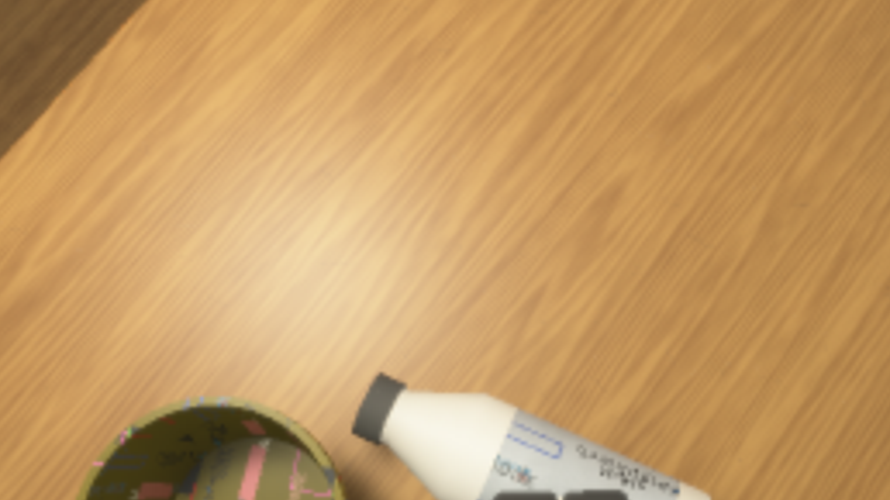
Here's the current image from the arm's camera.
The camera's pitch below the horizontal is 78°.
